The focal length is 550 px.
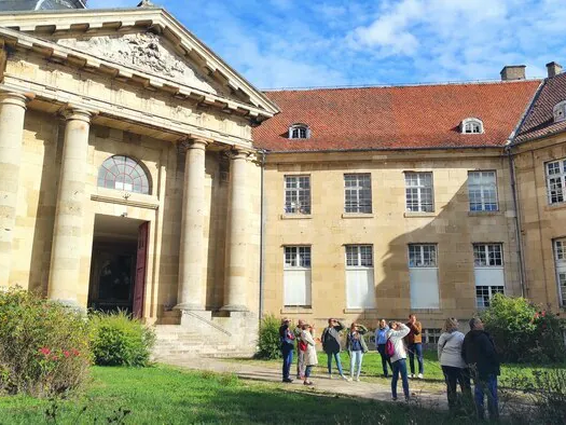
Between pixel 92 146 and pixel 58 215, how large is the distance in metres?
3.41

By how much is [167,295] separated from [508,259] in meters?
13.7

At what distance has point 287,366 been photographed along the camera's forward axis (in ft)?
41.7

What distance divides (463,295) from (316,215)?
6878 millimetres

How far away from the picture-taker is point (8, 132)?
16968 mm

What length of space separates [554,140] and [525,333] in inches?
377

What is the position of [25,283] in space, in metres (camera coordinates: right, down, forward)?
(-8.15, 2.23, 17.64)

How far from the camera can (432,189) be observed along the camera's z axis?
78.3ft

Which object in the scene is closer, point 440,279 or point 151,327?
point 151,327

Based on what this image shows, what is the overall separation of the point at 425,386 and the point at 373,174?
13.1m

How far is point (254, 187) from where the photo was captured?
950 inches

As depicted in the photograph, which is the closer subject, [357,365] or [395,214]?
[357,365]

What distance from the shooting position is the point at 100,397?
9.23 metres

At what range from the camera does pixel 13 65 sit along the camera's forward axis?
17.4 metres

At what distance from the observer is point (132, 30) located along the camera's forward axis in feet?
66.3

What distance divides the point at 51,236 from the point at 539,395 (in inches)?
623

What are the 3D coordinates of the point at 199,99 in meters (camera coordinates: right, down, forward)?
(-3.21, -4.36, 21.48)

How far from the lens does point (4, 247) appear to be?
1628 cm

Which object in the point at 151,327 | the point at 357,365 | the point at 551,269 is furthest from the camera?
the point at 551,269

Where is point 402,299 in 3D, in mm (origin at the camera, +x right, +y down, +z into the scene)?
(4907, 3556, 22642)

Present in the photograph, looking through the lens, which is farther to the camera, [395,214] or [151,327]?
[395,214]

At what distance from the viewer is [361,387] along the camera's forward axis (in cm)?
1188

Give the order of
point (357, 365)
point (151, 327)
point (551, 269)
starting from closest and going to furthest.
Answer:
point (357, 365)
point (151, 327)
point (551, 269)
